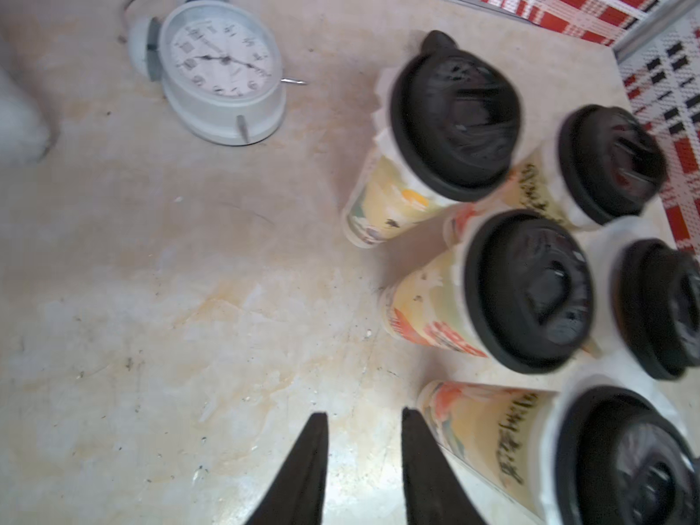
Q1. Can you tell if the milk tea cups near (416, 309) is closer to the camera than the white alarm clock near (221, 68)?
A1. Yep.

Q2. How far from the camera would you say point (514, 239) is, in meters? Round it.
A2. 0.15 m.

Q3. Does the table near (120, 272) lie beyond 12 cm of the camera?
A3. Yep.

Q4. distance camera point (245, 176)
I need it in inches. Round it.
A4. 12 in.

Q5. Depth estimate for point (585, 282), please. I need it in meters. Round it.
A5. 0.16 m.

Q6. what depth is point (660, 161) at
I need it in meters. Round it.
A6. 0.20 m.

